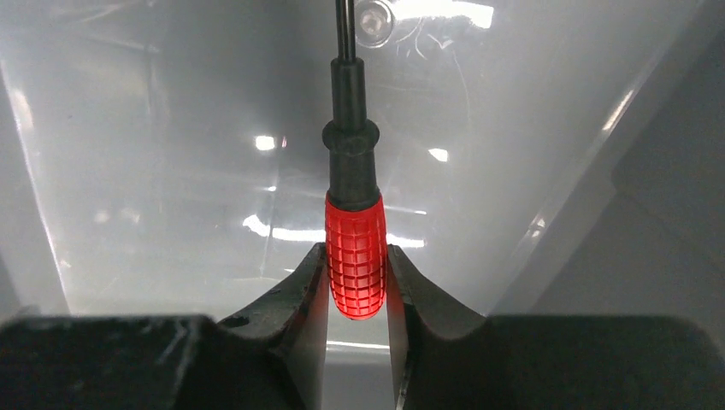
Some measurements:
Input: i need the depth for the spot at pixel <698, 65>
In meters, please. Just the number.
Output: 0.149
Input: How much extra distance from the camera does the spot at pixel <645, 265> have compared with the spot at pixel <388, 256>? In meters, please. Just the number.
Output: 0.025
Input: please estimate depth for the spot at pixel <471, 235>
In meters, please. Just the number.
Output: 0.205
